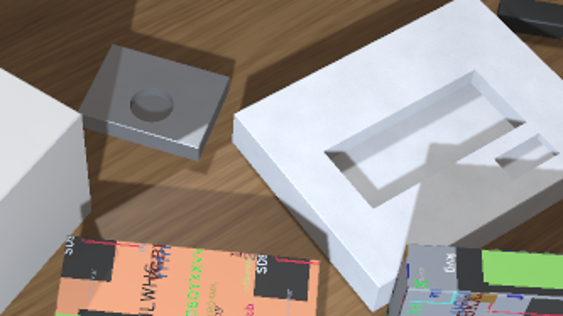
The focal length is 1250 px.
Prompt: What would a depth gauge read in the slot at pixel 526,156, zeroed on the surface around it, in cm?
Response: approximately 0.5 cm

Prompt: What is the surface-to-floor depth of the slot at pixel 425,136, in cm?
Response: approximately 1.2 cm

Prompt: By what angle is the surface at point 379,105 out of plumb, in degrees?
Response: approximately 90 degrees

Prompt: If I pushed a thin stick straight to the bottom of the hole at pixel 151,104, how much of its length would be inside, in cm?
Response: approximately 0.7 cm

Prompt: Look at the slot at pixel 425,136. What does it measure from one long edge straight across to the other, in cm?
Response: approximately 4.5 cm

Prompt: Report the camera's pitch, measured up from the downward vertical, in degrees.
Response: approximately 36 degrees

